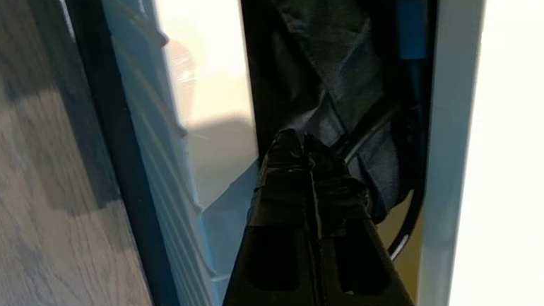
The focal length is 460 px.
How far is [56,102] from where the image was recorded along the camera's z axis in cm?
49.9

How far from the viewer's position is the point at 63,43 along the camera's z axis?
0.481 meters

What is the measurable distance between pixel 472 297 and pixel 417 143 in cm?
6.8

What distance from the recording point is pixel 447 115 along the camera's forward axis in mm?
162

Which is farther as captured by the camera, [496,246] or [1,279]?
[1,279]

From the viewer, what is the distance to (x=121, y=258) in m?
0.591

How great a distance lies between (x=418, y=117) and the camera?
0.184 metres

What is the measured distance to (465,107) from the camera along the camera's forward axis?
0.154 metres

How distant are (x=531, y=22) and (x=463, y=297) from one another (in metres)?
0.108

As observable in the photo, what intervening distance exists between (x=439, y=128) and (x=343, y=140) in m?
0.039

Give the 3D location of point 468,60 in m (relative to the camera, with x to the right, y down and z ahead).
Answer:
(0.062, -0.029, 0.148)

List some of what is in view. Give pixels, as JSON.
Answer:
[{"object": "blue-bodied plug", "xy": [412, 25]}]

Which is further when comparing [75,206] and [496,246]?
[75,206]

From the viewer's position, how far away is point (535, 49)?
14.9 centimetres

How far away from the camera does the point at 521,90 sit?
6.08 inches

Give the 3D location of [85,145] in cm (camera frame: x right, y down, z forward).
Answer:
(-21.8, -0.7, 52.5)

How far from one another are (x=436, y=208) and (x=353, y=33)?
76 millimetres

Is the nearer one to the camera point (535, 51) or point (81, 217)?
point (535, 51)
